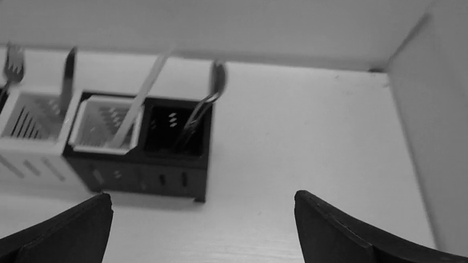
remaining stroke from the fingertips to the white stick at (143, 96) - 24.7 cm
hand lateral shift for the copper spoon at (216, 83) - 1.0 cm right
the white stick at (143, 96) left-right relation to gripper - left
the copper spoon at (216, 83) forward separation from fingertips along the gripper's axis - 24.7 cm
